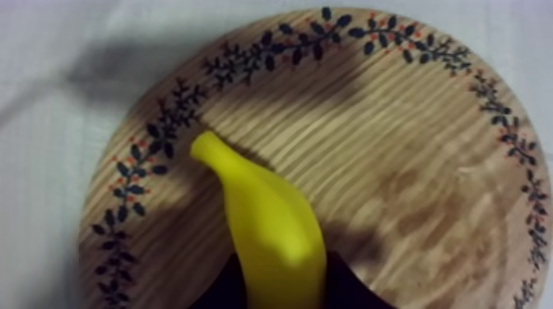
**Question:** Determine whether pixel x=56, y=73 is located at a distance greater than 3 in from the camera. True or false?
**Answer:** True

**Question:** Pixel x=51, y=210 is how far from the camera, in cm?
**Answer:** 18.0 cm

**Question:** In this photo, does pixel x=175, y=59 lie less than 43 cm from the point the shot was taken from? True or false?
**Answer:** True

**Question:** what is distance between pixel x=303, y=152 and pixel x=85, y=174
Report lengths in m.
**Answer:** 0.138 m

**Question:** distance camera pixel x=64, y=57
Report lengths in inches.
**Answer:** 6.9 in

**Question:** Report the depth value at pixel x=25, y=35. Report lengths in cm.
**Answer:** 16.5 cm

